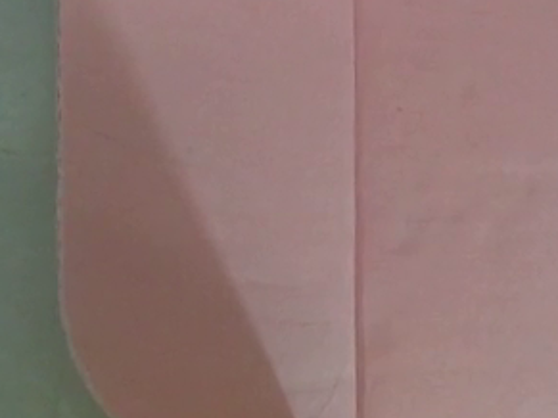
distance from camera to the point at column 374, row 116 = 10cm
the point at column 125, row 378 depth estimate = 9cm
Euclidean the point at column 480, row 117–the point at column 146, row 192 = 5cm
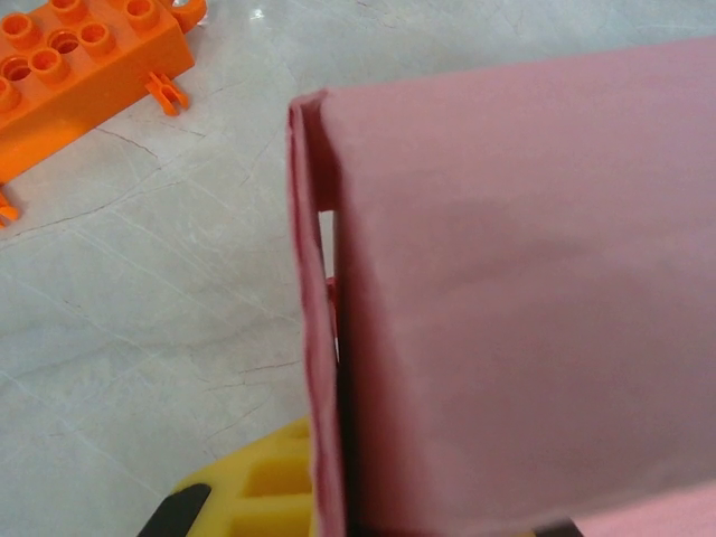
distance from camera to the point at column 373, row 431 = 8cm
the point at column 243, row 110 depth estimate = 15cm
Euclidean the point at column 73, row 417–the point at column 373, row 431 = 9cm
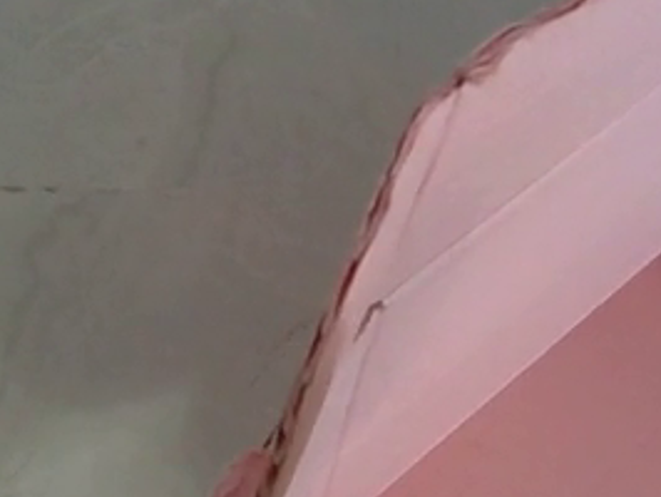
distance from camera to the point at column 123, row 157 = 22cm
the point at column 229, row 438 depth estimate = 23cm
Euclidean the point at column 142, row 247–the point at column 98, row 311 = 2cm
